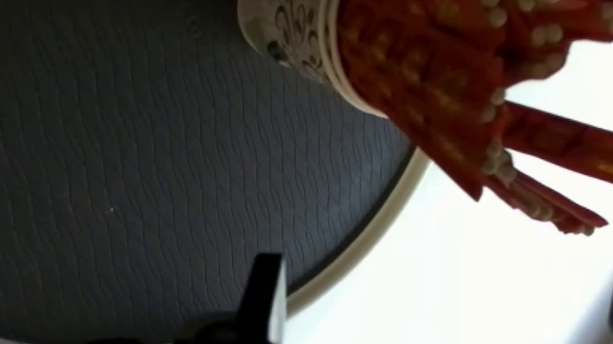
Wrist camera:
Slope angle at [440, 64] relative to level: 75 deg
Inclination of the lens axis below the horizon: 51 deg
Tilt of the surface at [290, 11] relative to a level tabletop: 81 deg
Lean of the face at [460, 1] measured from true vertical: 16 deg
